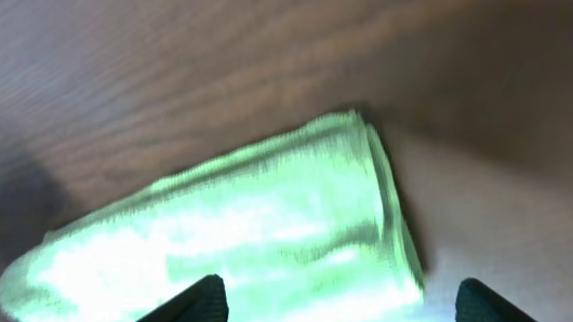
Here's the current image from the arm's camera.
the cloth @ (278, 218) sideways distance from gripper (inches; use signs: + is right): -1.2
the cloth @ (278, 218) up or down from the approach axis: down
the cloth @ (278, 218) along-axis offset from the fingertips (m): 0.085
